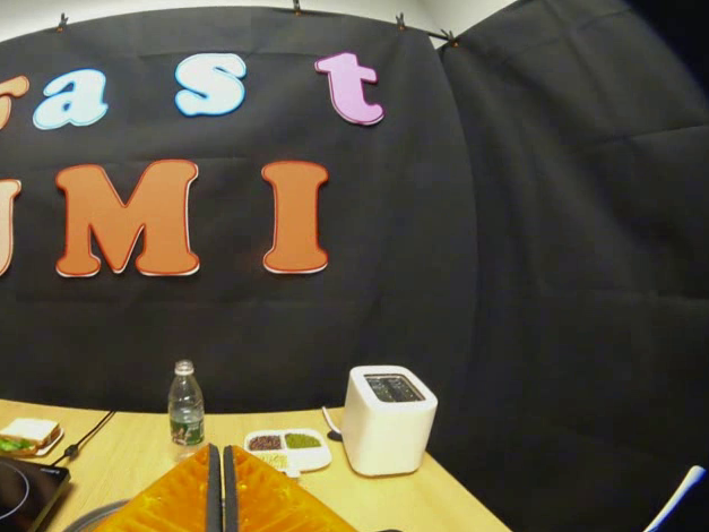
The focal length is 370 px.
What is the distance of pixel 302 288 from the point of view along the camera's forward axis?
823 mm

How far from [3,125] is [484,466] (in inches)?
66.49

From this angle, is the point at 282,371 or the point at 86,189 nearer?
the point at 86,189

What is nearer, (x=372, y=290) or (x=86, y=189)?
(x=86, y=189)

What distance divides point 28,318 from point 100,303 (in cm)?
19.9

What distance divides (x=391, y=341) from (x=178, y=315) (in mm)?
525

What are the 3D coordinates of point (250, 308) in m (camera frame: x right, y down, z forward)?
(-0.230, 0.108, 0.781)

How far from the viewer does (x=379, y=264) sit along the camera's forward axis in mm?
890

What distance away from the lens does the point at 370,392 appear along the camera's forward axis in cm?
51.8

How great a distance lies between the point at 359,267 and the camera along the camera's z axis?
87.1 centimetres

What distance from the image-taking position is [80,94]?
607 millimetres

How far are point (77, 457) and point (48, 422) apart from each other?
109 mm

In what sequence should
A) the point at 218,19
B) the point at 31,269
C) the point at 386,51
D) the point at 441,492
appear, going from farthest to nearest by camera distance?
the point at 386,51, the point at 218,19, the point at 31,269, the point at 441,492

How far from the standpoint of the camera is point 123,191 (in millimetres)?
657

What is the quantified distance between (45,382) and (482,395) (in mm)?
1166

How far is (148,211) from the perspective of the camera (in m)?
0.682

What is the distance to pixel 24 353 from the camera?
0.564 m

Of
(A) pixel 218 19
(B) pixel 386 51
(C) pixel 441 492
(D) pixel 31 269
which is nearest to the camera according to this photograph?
(C) pixel 441 492

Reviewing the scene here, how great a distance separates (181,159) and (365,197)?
0.443 m

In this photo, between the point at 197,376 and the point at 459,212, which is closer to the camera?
the point at 197,376

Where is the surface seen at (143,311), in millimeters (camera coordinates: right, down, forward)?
(-457, 114, 689)

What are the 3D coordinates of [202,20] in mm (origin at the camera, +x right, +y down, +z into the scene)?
(-320, -784, 728)

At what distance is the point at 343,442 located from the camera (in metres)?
0.578
